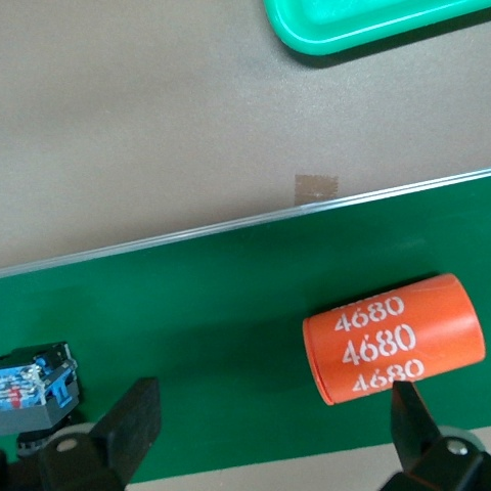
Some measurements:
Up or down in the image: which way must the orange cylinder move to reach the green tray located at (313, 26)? up
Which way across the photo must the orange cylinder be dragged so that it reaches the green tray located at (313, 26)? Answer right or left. left
